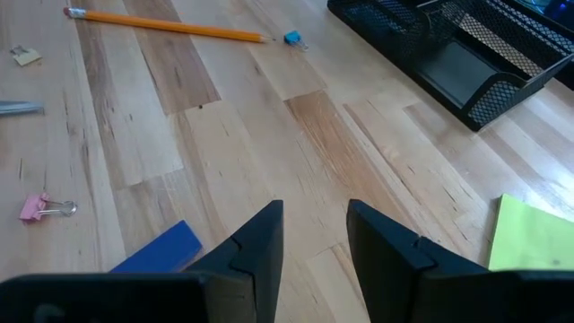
**Question:** If the image were rotated by two quarter turns, would the small scrap at (25, 55) sit on the right or left?
a) left
b) right
**Answer:** b

**Question:** After a vertical flip of this frame, where would the small scrap at (25, 55) appear: right or left?
a) right
b) left
**Answer:** b

**Question:** Tearing strips off a print of this image starting at its top, which of the small scrap at (25, 55) or the pink binder clip at (40, 208) is torn away first?
a) the pink binder clip
b) the small scrap
**Answer:** b

